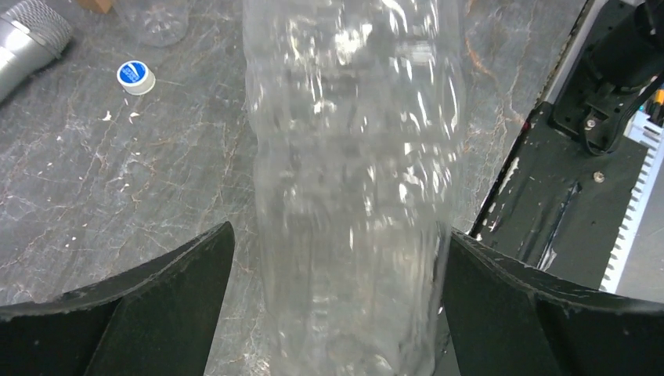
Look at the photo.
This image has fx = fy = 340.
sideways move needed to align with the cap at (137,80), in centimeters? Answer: 18.8 cm left.
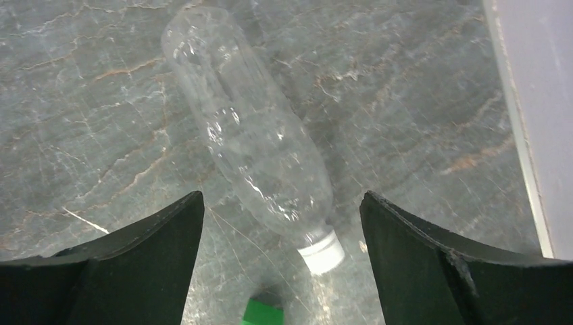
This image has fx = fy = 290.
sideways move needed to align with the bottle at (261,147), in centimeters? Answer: 1.5 cm left.
